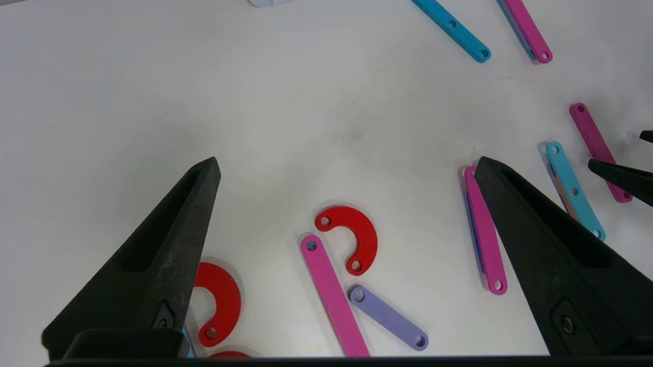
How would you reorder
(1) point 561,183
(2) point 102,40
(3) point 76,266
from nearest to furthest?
1. (3) point 76,266
2. (2) point 102,40
3. (1) point 561,183

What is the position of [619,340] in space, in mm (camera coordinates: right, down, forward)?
(59, 32, 65)

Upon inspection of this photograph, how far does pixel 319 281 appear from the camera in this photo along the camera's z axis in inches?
11.52

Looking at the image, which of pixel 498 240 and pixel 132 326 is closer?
pixel 132 326

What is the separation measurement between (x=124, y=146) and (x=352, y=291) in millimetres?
245

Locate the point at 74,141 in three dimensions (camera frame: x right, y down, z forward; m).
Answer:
(-0.220, -0.035, 0.289)

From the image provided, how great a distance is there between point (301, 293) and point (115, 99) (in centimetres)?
24.8

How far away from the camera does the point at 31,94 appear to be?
0.292 metres

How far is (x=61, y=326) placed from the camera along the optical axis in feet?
0.203

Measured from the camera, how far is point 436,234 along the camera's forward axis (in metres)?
0.331

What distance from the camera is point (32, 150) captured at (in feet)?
0.925

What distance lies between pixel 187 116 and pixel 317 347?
0.243m

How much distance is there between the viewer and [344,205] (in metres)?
0.320

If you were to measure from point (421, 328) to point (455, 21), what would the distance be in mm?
337

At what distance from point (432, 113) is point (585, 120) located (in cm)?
19.3

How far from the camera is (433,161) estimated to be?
1.136 feet

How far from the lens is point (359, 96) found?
34.6 cm

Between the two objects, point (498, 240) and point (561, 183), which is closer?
point (498, 240)

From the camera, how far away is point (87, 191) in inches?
11.12

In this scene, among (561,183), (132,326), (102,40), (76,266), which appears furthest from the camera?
(561,183)

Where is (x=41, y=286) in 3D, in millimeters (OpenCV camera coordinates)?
(-227, 85, 262)

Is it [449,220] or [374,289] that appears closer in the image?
[374,289]

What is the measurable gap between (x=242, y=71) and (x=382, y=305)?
26.4cm
